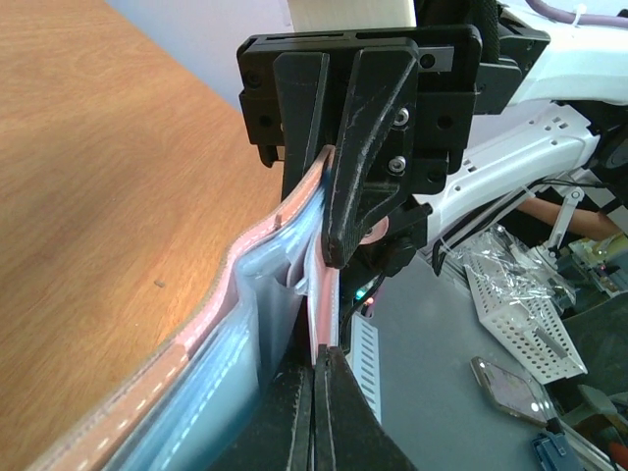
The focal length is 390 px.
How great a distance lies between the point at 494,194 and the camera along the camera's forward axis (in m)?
0.395

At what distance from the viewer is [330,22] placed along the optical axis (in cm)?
16.2

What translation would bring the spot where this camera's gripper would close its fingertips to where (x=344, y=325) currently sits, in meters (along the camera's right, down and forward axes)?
(0.038, 0.071, 0.340)

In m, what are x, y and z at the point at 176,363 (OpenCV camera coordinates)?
(-0.023, 0.022, 0.065)

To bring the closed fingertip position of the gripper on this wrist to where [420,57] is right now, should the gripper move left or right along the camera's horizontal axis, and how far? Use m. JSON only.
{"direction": "right", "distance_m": 0.042}

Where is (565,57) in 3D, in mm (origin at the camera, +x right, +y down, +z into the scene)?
(178, -122, 265)

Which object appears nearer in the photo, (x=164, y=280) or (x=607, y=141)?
(x=164, y=280)

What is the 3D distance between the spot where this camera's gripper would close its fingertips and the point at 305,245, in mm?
31

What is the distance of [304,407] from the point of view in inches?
2.68

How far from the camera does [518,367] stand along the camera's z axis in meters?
0.707

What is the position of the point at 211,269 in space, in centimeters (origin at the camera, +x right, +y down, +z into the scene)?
(-9.5, 3.5, 36.8)

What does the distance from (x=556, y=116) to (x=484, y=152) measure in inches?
3.34

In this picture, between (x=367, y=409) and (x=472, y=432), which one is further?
(x=472, y=432)

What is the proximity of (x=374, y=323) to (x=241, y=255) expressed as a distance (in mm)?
433

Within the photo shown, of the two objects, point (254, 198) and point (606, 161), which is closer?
point (606, 161)

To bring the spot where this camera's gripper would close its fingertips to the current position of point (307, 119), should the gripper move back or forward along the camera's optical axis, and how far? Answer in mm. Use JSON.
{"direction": "forward", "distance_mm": 33}

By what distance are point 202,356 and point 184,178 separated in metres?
0.391

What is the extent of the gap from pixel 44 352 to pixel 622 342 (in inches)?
93.04

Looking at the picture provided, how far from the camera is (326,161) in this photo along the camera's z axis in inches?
4.94

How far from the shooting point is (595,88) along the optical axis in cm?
30.7

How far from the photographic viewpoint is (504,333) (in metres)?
0.699

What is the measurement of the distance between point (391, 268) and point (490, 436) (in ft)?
0.941

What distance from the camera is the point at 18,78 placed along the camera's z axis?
36.0 centimetres

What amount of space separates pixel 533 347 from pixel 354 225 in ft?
2.366

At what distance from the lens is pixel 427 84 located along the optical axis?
0.518 feet

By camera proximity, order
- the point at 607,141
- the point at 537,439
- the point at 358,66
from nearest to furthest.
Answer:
the point at 358,66
the point at 607,141
the point at 537,439

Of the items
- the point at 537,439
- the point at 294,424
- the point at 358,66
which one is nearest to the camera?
the point at 294,424
